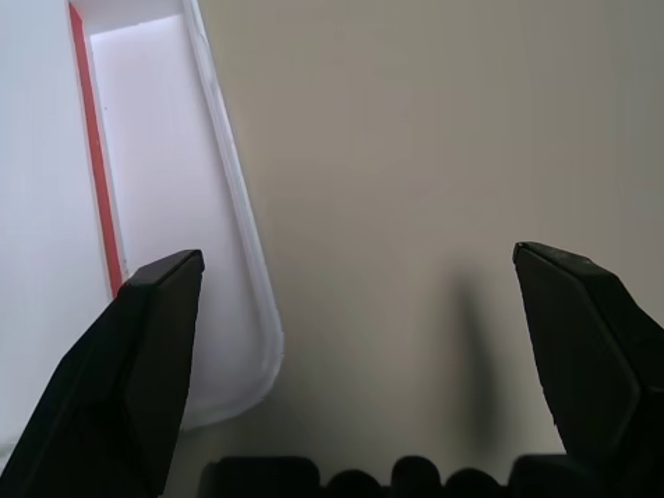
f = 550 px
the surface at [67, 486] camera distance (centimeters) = 7
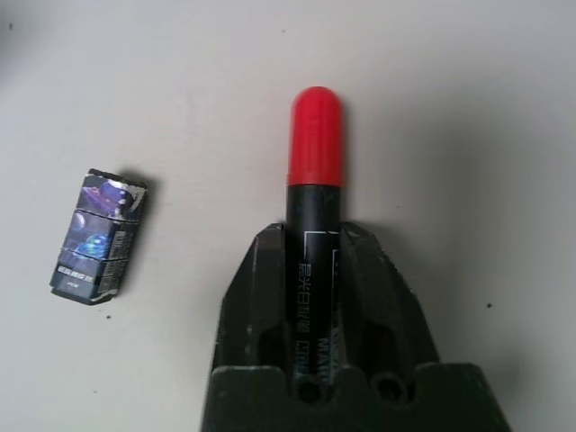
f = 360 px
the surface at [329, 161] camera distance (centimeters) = 11
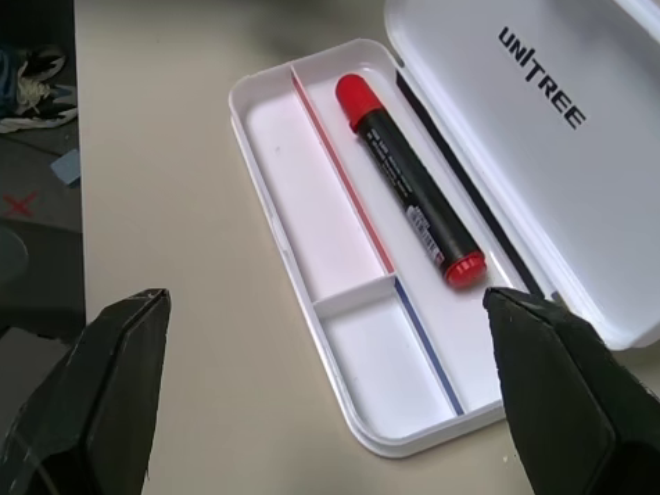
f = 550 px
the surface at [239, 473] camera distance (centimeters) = 19
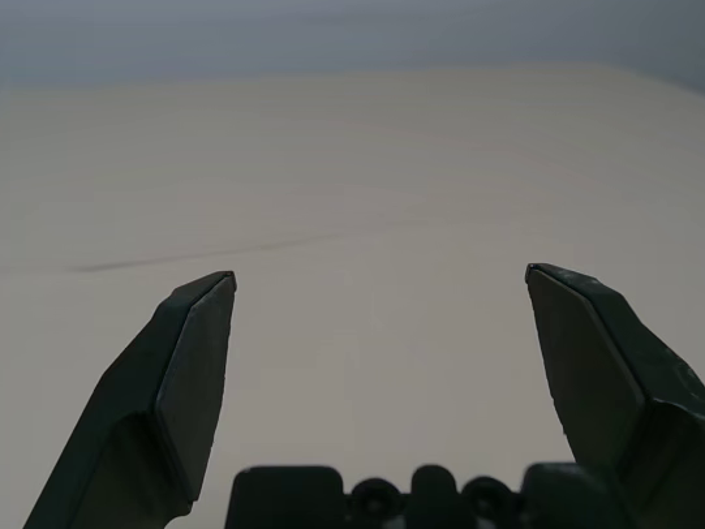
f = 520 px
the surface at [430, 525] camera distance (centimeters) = 6
